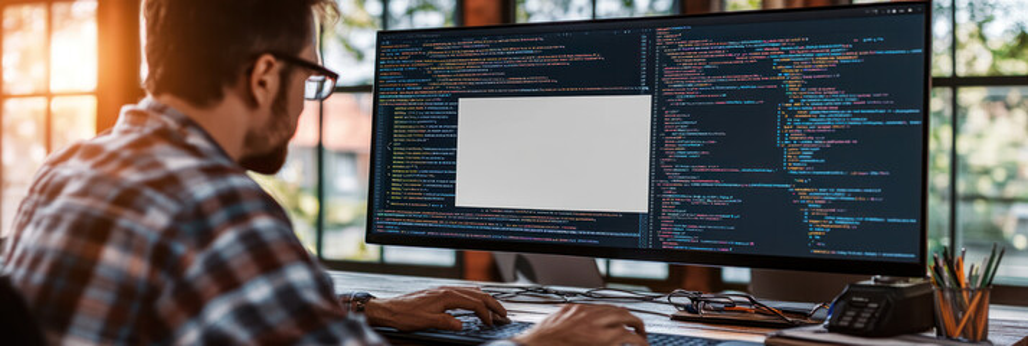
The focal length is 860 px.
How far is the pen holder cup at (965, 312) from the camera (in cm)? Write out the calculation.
Edges: (935, 315), (989, 315)
Real span ≈ 6.8 cm
Apparent span = 989 − 935 = 54 px
Depth = focal length × real span ÷ apparent span = 860 × 6.8 ÷ 54 = 108.3 cm
